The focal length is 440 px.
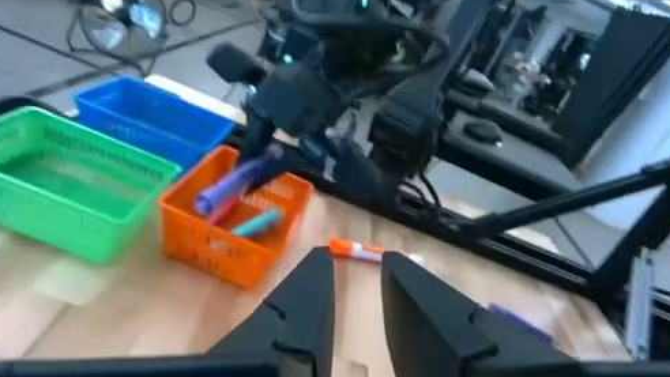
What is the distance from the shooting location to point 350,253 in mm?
491

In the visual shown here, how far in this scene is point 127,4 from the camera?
274.5cm

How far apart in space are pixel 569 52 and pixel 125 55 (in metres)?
3.83

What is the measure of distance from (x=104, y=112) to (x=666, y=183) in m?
0.68

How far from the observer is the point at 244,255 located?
1.197ft

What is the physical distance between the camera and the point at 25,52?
2428 mm

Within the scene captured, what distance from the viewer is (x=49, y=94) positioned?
7.027 ft

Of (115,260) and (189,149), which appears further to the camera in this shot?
(189,149)

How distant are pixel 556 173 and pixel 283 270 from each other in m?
0.79

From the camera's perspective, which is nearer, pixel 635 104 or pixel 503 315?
pixel 503 315

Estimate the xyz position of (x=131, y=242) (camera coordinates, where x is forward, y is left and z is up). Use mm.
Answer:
(380, 178, -48)

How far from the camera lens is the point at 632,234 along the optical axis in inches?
24.03

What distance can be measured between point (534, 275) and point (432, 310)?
25.19 inches

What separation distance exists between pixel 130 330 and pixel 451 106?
2.494ft

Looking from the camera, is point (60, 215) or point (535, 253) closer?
point (60, 215)

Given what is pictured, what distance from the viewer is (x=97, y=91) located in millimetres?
488

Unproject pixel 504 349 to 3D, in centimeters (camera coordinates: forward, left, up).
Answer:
(6.2, -2.4, -2.2)

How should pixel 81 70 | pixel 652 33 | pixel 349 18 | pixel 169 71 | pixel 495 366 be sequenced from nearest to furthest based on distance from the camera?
pixel 495 366
pixel 349 18
pixel 81 70
pixel 169 71
pixel 652 33

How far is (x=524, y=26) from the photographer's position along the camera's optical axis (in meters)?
4.40

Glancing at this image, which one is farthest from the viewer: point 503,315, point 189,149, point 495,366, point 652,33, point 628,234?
point 652,33

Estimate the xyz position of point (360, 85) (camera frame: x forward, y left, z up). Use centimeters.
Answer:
(37.4, -2.1, 8.7)

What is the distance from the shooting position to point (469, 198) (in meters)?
0.83

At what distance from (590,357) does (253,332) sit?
1.905 ft
